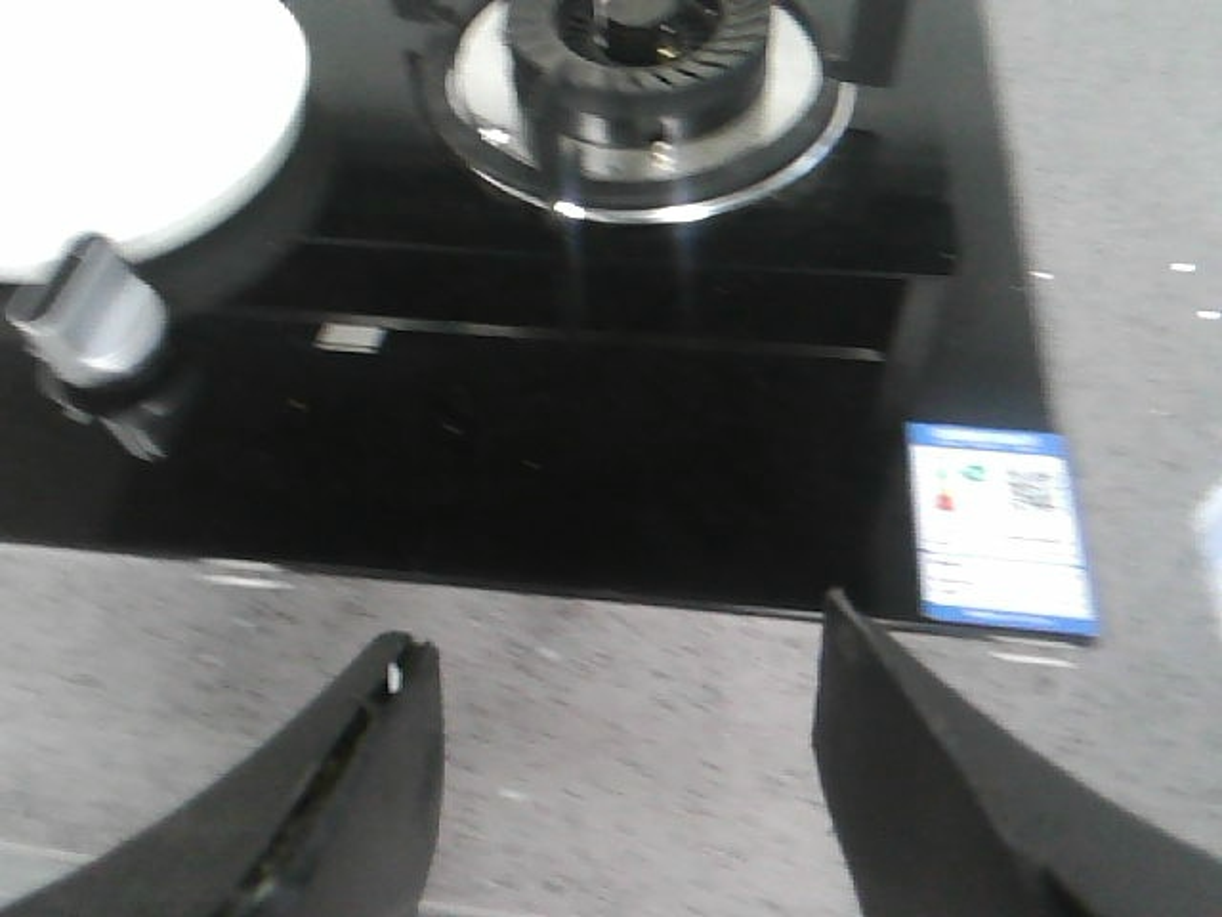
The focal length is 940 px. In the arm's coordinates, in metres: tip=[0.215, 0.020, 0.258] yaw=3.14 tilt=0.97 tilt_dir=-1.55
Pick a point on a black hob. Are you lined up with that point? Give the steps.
Black hob: at (468, 362)
Going straight down, the gripper lands at: (658, 903)
Gap right in the picture ≈ -0.057 m
Gap up in the picture ≈ 0.168 m
Picture right, in the arm's axes = (cos(yaw), sin(yaw)) = (cos(3.14), sin(3.14)) = (-1.000, 0.002)
Picture up, in the arm's axes = (-sin(yaw), cos(yaw)) = (-0.002, -1.000)
Move = gap right × picture right + gap up × picture up = -0.057 × (-1.000, 0.002) + 0.168 × (-0.002, -1.000) = (0.057, -0.168) m
Target = tip + move = (0.215, 0.020) + (0.057, -0.168) = (0.272, -0.148) m
Length of the move = √(0.057² + (-0.168)²) = 0.177 m
Lined up (within 0.02 m)? 0.177 ≥ 0.02, so no
